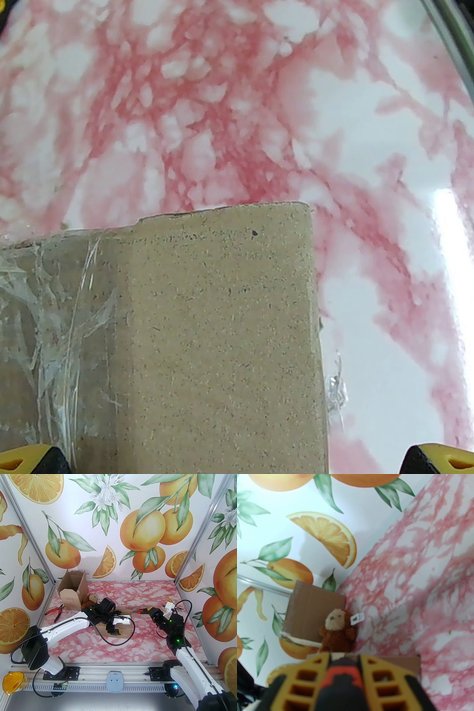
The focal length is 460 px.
Right now, the flat brown cardboard box near column 217, row 375 is 20 millimetres from the gripper tips.
